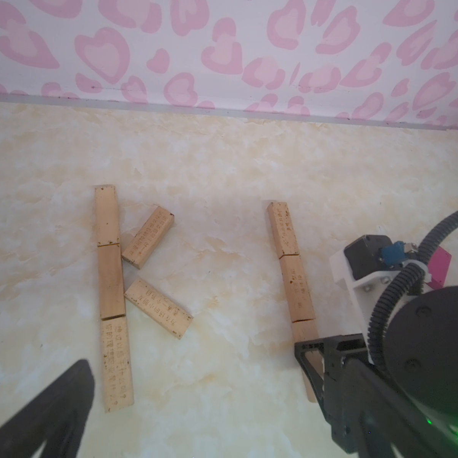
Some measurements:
sideways offset of the wooden block from fingertips:
left 131 millimeters
the wooden block approach depth from the gripper tips:
218 millimeters
